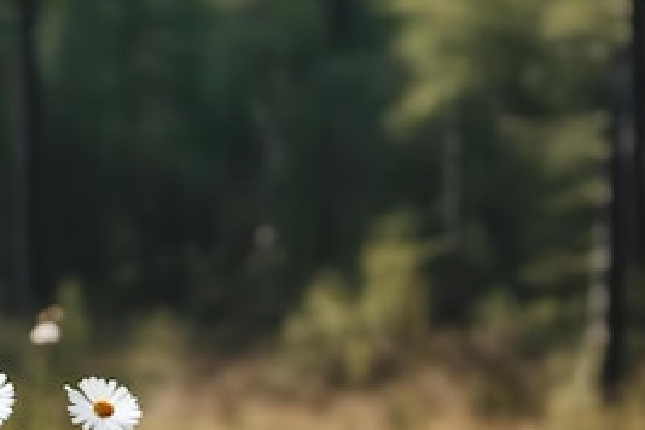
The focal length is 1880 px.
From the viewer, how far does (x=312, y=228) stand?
32.6 meters

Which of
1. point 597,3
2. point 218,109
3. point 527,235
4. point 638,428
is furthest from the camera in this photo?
point 218,109

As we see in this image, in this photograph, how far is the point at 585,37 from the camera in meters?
22.4

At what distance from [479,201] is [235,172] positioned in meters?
7.83

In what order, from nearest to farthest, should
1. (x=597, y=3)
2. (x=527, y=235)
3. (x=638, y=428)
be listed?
(x=638, y=428) → (x=597, y=3) → (x=527, y=235)

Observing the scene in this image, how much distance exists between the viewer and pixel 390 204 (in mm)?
32021

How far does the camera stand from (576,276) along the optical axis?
86.2ft

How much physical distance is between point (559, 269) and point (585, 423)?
11.1 metres

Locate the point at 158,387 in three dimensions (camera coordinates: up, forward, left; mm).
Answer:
(-2114, 22919, 2011)

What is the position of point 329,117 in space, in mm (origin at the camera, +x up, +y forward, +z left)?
(1707, 33078, -123)

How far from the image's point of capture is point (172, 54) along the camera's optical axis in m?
34.3

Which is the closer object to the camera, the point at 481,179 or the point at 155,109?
the point at 481,179

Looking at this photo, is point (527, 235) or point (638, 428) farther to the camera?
point (527, 235)

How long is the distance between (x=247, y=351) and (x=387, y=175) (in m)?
5.36

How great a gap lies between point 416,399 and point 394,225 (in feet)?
17.9

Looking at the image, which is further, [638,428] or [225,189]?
[225,189]

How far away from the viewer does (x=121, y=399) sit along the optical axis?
524 centimetres

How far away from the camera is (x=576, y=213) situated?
91.8ft

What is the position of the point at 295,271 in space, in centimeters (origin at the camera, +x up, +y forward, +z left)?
(-96, 3172, 45)

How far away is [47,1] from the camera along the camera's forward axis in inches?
1200

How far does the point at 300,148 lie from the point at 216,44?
8.71 ft

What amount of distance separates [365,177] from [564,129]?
9.92 m

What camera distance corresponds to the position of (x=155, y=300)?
34.9 m
